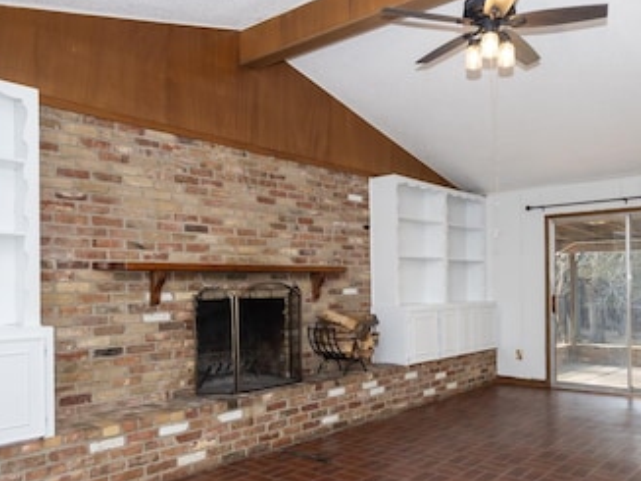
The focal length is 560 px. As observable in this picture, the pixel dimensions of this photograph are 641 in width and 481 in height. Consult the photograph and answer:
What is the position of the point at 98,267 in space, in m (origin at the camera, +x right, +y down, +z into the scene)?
(-1.41, 0.20, 3.92)

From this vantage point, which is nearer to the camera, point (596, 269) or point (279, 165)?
point (279, 165)

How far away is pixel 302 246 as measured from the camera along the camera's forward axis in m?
5.19

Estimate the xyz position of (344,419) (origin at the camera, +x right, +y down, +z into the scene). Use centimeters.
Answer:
(23, 160, 489)

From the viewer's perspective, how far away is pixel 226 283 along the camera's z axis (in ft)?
15.0

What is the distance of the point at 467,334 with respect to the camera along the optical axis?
20.5 feet

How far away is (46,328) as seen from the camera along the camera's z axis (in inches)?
130

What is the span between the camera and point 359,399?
505cm

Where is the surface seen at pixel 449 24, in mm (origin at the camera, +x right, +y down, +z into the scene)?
(712, -1147, 3007)

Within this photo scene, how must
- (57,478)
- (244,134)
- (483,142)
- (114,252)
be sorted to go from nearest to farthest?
(57,478)
(114,252)
(244,134)
(483,142)

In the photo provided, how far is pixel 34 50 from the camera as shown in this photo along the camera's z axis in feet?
12.4

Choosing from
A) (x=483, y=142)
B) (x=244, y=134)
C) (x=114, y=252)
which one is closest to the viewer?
(x=114, y=252)

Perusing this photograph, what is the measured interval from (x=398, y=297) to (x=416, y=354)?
2.01 feet

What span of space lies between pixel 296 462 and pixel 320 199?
2.41 m

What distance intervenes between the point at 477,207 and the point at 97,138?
464 cm

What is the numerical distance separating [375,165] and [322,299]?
157cm

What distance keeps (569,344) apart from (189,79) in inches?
201

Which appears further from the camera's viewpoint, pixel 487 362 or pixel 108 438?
pixel 487 362

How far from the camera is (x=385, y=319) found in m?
5.65

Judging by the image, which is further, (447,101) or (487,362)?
(487,362)

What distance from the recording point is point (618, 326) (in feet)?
19.6

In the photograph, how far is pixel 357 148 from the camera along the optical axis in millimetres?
5740

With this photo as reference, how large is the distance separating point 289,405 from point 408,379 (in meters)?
1.60
